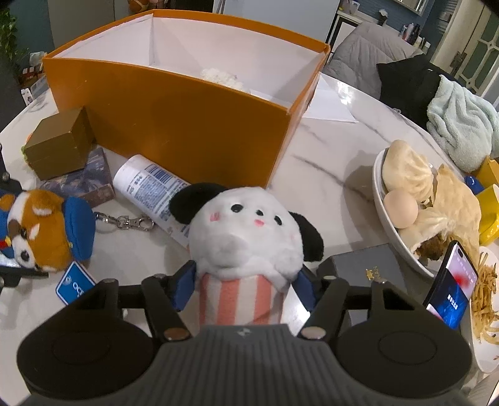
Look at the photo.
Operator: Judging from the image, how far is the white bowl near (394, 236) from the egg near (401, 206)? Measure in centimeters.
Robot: 3.5
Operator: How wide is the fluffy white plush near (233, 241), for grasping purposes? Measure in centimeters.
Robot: 6.7
